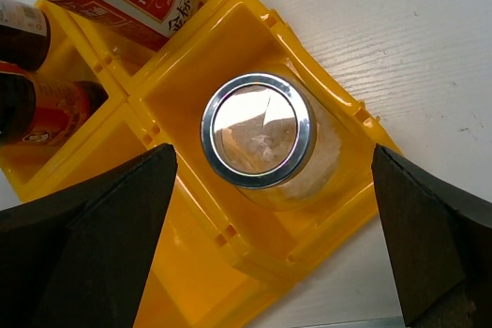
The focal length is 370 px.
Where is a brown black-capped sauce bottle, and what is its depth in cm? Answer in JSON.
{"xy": [33, 110], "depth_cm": 25.5}
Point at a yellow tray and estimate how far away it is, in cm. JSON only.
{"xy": [229, 255], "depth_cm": 23.5}
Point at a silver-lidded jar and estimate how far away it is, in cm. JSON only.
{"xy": [271, 141], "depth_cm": 21.0}
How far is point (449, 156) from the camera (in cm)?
28.4
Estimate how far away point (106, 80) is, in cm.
27.5
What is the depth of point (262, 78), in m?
0.213
